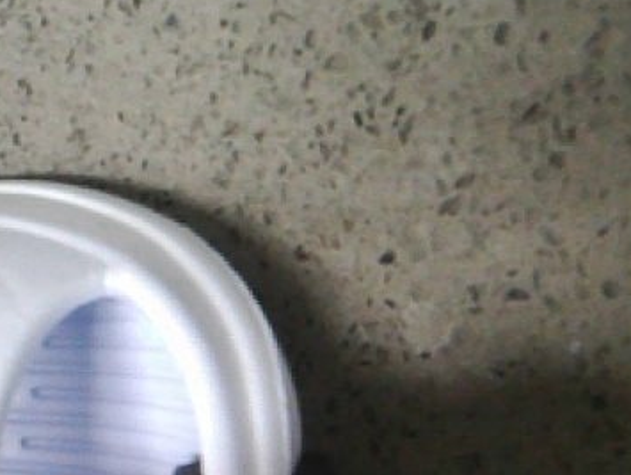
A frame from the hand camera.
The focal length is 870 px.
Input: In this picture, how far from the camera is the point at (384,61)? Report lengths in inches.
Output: 5.4 in
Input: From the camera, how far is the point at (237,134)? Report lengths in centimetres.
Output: 14.4 cm
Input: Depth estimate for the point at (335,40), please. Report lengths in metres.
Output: 0.139 m
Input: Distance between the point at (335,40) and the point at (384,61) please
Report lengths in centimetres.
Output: 0.9 cm
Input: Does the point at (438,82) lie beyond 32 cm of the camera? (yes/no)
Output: no
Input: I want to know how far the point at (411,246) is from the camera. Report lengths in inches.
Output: 5.2 in
